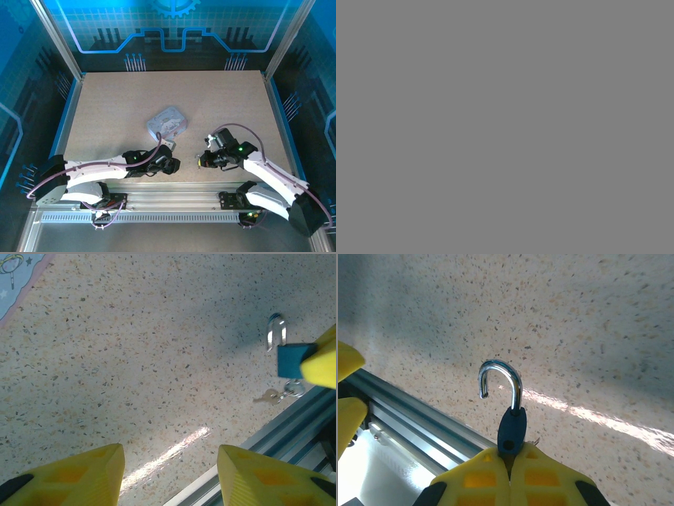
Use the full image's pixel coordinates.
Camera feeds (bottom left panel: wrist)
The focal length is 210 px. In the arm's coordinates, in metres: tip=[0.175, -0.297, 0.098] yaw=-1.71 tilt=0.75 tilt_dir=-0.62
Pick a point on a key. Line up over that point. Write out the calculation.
Key: at (270, 396)
Spot straight below the gripper: (130, 436)
Offset right in the image: about 0.161 m
Offset up in the image: about 0.040 m
Image right, in the arm's axes = (cos(yaw), sin(yaw)) = (cos(-1.71), sin(-1.71)) = (-0.139, -0.990)
Image up, in the arm's axes = (-sin(yaw), cos(yaw)) = (0.990, -0.139)
Move = offset right * image right + offset up * image up = 0.161 * (-0.139, -0.990) + 0.040 * (0.990, -0.139) = (0.017, -0.165) m
Target = tip + move = (0.175, -0.297) + (0.017, -0.165) = (0.192, -0.462) m
Length of the move = sqrt(0.017^2 + (-0.165)^2) = 0.166 m
Lined up before the move (within 0.02 m)? 0.166 >= 0.02, so no
